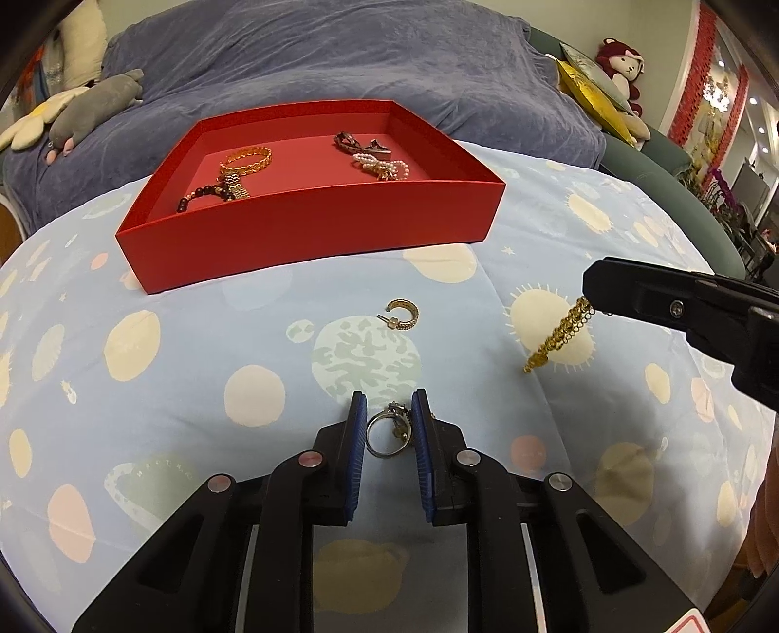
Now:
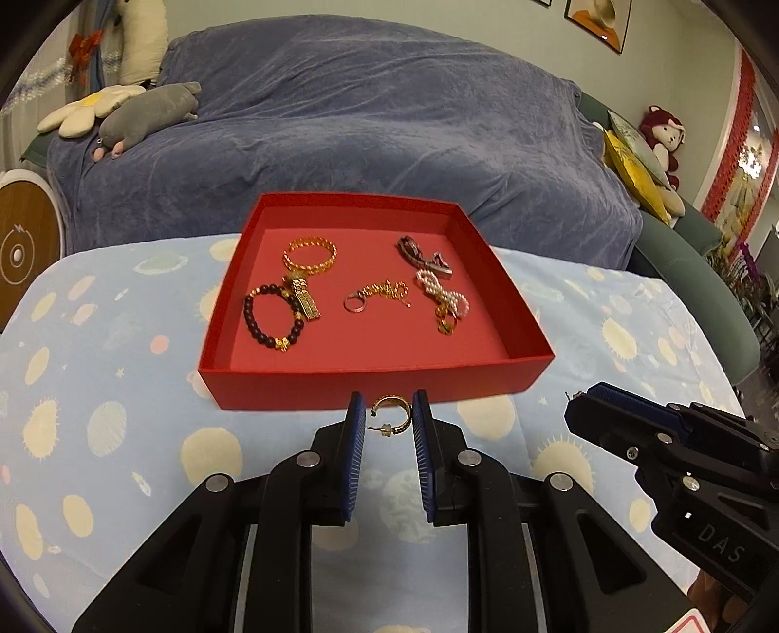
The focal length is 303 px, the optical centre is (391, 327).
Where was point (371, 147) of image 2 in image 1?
[314, 89]
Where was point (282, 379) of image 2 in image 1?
[194, 222]
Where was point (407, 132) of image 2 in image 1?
[350, 73]
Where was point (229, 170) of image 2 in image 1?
[176, 136]
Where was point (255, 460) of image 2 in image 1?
[176, 334]
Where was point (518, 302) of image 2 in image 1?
[459, 153]
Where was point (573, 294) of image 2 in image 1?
[530, 174]
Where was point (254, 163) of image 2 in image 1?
hidden
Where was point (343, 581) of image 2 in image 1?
[267, 470]
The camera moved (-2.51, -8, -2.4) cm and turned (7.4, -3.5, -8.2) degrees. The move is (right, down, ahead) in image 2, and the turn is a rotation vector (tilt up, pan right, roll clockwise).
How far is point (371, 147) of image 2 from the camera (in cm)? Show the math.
In image 1: (314, 89)
Lens distortion: too large to triangulate
Depth by eye ~ 67.9 cm
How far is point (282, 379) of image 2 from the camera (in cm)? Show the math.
In image 1: (194, 222)
Lens distortion: too large to triangulate
Depth by eye ~ 16.2 cm
